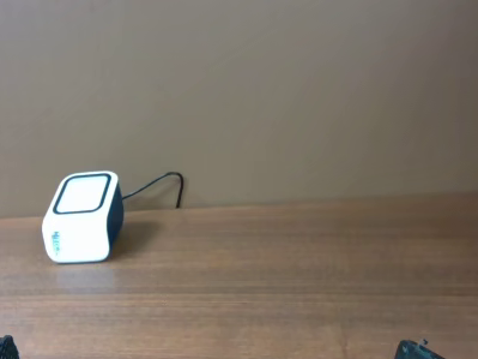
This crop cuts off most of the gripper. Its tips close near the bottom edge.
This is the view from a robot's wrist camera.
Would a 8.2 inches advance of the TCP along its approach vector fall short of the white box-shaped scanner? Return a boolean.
true
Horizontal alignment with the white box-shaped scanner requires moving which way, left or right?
left
